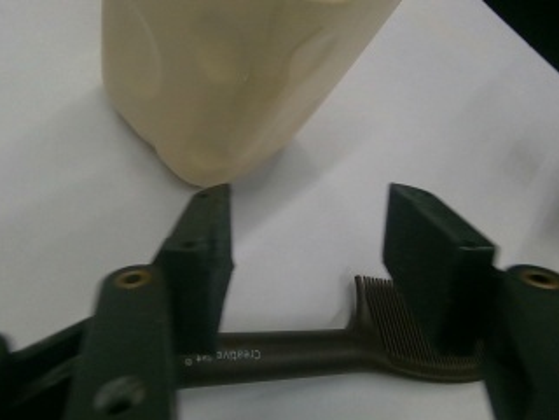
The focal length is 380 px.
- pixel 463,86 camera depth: 33 cm
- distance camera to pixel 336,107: 25 cm
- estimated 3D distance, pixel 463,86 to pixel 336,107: 15 cm
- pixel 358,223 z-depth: 22 cm
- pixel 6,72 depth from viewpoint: 17 cm
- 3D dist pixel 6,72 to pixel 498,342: 21 cm
